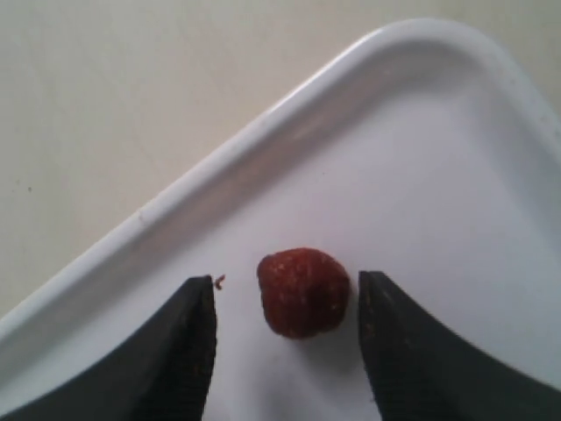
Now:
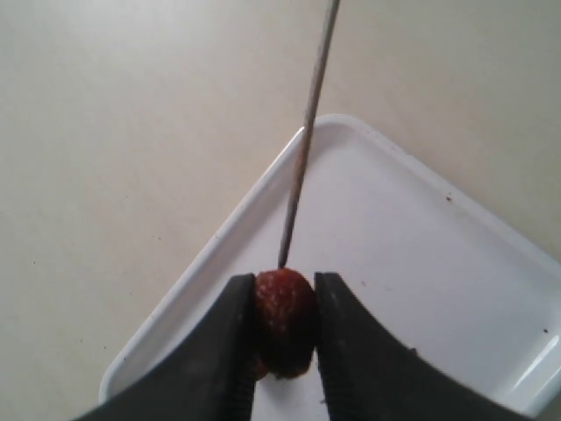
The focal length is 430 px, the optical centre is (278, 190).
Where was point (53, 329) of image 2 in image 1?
out of view
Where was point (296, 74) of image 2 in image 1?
out of view
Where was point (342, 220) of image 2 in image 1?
[377, 251]
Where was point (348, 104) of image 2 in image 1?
[453, 17]
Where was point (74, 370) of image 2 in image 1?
out of view
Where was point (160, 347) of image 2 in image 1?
[0, 380]
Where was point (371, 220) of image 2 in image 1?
[435, 267]
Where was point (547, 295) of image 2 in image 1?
out of view
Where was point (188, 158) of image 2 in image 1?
[100, 48]
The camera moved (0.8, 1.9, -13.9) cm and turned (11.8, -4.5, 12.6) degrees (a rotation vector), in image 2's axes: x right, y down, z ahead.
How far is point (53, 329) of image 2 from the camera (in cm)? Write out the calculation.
In image 1: out of view, so can't triangulate
Depth ≈ 31.5 cm
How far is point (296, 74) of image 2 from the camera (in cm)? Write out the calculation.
In image 1: out of view, so can't triangulate
Depth ≈ 28.3 cm
